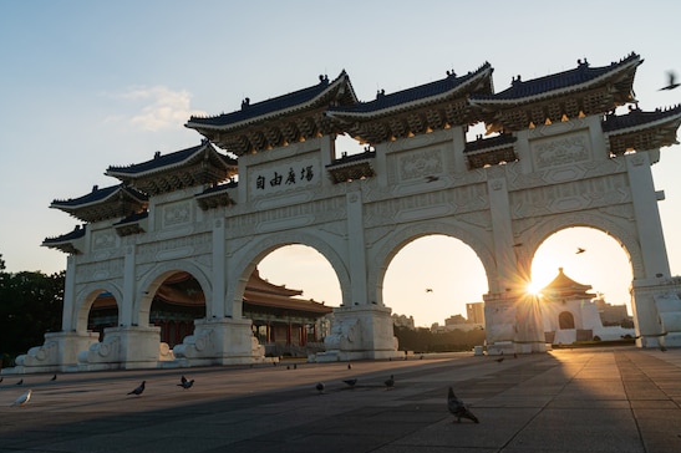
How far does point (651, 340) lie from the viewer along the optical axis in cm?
1875

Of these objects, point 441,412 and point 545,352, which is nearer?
point 441,412

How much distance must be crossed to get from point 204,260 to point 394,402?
2247cm

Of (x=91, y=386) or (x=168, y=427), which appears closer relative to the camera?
(x=168, y=427)

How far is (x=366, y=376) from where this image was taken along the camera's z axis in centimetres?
1150

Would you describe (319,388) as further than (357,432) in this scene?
Yes

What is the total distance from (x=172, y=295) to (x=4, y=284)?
14.6 meters

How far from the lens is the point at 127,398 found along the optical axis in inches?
337

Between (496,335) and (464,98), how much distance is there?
9.58 m

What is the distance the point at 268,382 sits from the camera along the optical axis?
10998 mm

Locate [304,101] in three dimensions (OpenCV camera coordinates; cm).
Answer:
(-168, -577, 2426)

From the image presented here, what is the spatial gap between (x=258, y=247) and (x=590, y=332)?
917 inches

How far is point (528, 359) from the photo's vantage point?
16.0m

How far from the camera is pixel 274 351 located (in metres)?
44.9

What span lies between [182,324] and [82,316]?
10258 millimetres

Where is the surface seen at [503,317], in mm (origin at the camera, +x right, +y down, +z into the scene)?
(6226, 3500, 20238)

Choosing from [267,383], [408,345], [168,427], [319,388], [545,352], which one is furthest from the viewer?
[408,345]

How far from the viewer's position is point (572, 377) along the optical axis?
824 centimetres

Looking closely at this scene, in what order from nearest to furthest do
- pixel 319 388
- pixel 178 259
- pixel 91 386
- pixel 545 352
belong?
pixel 319 388 < pixel 91 386 < pixel 545 352 < pixel 178 259

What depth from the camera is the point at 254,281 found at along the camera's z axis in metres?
45.4

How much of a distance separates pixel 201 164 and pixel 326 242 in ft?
28.8

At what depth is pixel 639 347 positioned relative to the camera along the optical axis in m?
19.3

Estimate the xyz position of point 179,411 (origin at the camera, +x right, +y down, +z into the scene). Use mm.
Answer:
(-1940, 2230, 6265)
